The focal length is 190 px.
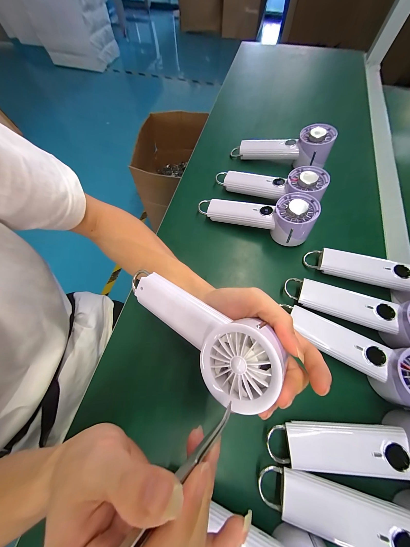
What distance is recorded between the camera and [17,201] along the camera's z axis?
19.7cm

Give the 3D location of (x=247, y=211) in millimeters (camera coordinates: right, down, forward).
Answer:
(72, -107, 323)

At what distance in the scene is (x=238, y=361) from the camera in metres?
0.143

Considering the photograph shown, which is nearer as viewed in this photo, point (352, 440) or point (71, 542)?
point (71, 542)

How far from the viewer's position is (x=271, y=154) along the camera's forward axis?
397 millimetres

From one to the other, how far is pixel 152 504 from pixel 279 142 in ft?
1.700

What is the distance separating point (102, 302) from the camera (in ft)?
1.347

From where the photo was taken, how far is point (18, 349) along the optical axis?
252 mm

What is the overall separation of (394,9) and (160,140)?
0.986 metres

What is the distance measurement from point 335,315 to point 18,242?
1.373 ft

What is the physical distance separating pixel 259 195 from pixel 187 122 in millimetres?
946

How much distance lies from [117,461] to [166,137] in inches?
52.91

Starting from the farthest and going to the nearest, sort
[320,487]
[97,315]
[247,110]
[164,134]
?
1. [164,134]
2. [247,110]
3. [97,315]
4. [320,487]

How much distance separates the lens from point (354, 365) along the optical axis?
23.1 centimetres

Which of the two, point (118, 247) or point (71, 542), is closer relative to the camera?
point (71, 542)

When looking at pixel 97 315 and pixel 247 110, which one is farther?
pixel 247 110

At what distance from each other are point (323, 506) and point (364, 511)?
0.035 metres

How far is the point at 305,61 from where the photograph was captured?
610 millimetres

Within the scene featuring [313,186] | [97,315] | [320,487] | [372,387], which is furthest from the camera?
[97,315]

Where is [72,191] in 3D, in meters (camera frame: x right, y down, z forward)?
(-0.171, -0.107, 0.243)

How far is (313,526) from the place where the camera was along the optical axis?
17.5 cm

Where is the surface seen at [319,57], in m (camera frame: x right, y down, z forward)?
(0.370, -0.697, 0.606)

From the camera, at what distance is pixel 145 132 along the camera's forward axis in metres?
1.087
